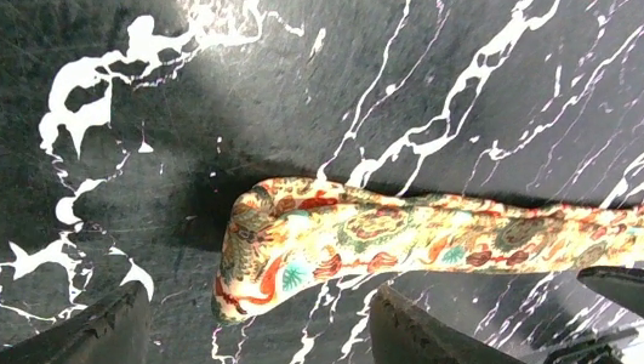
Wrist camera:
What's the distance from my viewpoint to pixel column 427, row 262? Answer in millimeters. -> 244 millimeters.
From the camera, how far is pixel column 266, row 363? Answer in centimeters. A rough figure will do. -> Its depth is about 25 centimeters.
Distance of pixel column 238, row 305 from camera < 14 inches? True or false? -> true
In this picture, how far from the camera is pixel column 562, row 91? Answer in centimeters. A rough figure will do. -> Somewhere near 24 centimeters.
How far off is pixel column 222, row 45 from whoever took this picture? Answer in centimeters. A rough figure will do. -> Looks like 14 centimeters.
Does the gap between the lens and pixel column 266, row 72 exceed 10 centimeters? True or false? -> true
